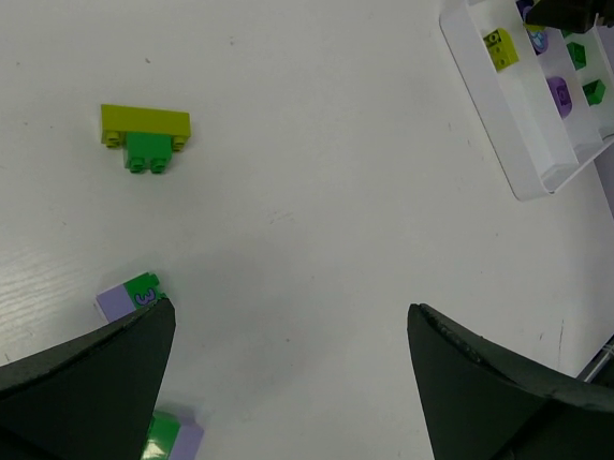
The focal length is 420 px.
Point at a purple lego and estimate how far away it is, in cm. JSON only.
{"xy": [557, 85], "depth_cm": 58.4}
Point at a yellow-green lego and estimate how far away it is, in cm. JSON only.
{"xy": [120, 120], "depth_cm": 30.4}
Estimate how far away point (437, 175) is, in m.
0.495
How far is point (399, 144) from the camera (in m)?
0.471
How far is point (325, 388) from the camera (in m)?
0.402
